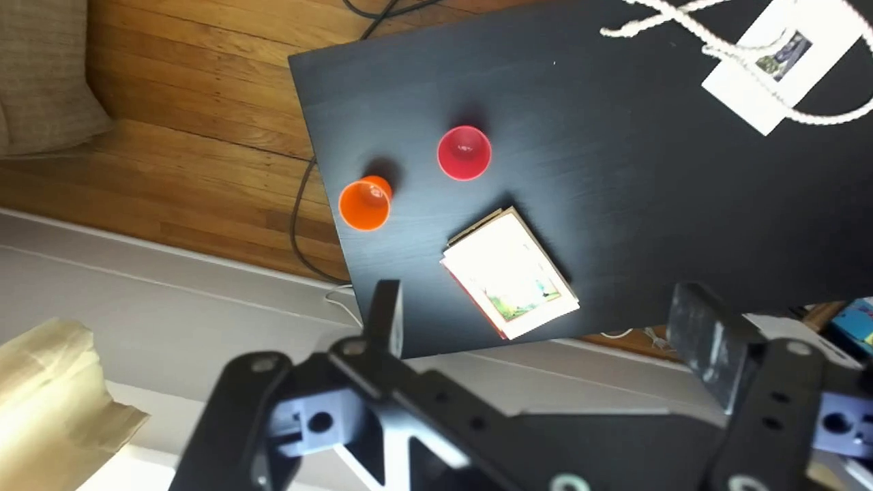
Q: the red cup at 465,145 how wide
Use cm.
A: 8.2
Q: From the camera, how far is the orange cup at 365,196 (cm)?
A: 81.8
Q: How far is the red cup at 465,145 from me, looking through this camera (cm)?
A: 78.2
